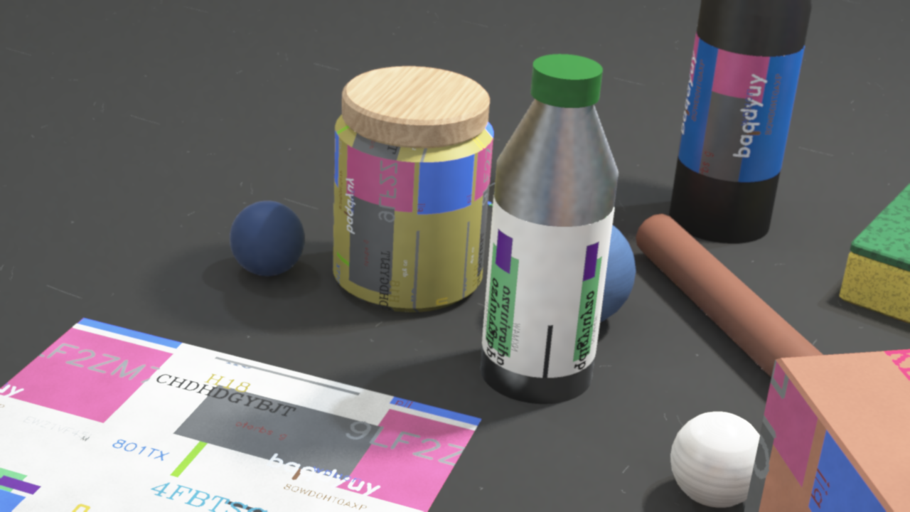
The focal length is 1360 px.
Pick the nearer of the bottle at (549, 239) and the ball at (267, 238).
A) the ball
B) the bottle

B

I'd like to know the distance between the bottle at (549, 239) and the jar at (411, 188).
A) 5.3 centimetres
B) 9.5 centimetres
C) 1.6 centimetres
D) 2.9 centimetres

B

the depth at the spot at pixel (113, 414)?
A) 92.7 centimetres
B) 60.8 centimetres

B

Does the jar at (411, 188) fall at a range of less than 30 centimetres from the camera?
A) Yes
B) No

B

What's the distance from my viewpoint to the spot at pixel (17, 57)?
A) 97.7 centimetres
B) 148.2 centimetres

A

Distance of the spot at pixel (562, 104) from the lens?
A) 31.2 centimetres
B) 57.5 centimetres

B

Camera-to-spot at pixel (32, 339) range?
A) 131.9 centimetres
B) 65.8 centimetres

B

